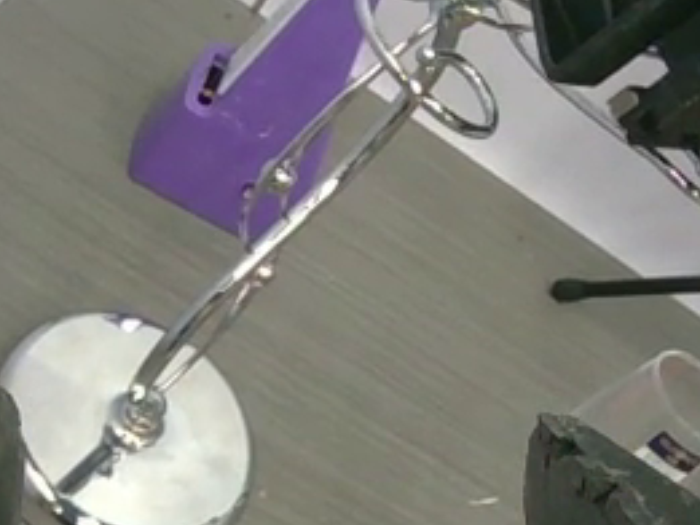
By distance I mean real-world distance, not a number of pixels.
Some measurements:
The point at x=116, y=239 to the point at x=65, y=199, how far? 3.9 cm
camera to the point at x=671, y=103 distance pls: 31.8 cm
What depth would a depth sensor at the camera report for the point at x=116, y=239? 68.8 cm
